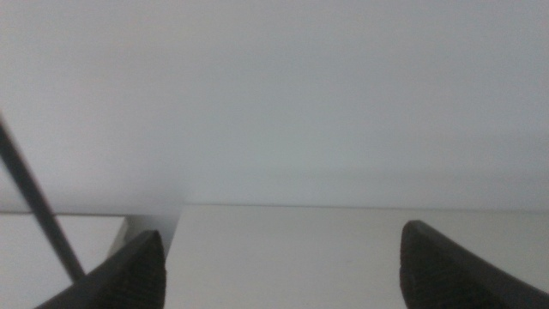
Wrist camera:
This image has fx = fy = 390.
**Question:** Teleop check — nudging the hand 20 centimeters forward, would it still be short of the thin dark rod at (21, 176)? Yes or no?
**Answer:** yes

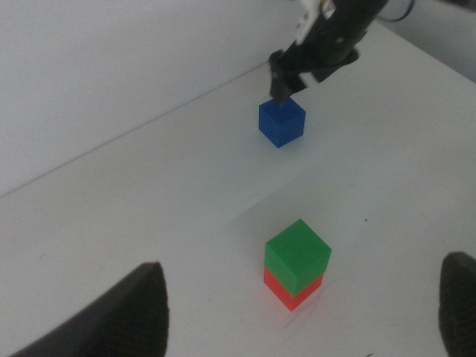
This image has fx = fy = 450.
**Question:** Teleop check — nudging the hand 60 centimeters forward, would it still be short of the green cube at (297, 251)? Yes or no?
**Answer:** no

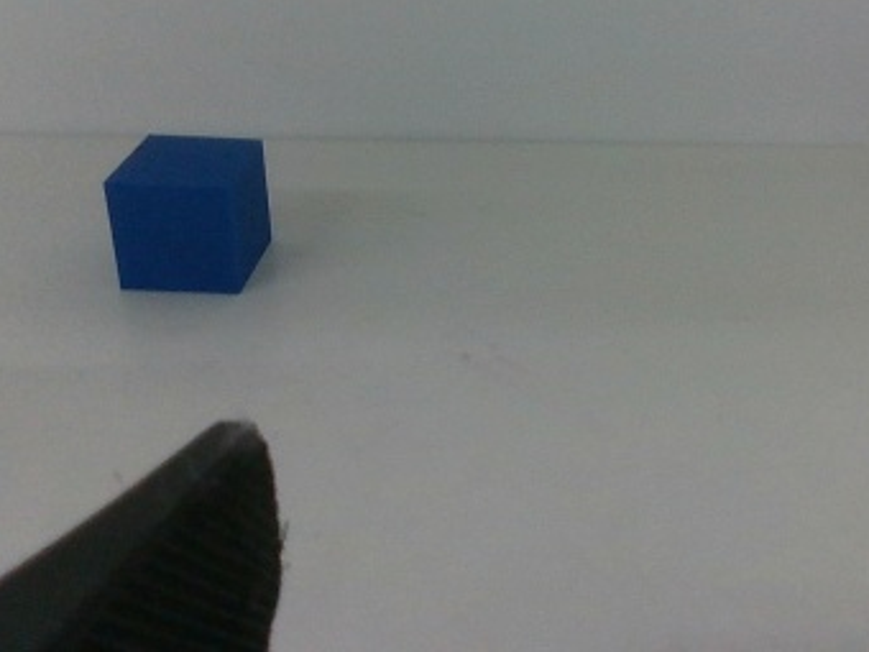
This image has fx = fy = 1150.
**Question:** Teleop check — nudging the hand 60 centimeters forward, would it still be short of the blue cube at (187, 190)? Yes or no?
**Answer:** no

